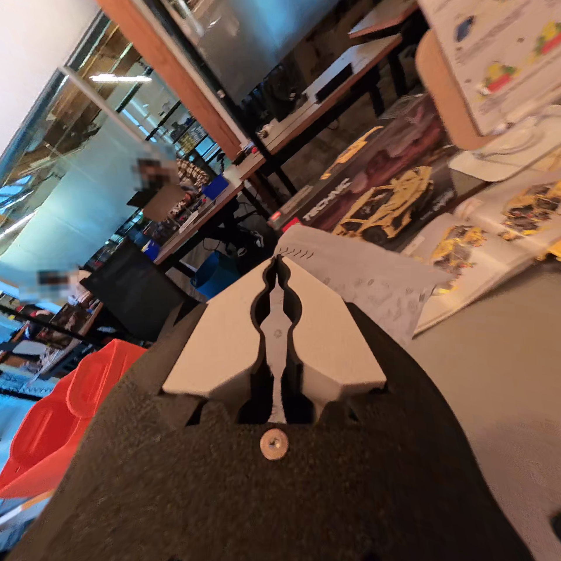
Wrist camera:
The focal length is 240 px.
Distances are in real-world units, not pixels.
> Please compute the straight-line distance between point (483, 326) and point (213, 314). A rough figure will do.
Estimated: 49 cm.
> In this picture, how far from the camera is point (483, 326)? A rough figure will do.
Approximately 41 cm.
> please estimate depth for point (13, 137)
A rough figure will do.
About 293 cm from the camera.
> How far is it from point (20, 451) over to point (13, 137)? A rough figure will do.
Just about 409 cm.
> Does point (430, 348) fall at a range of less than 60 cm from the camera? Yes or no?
Yes.
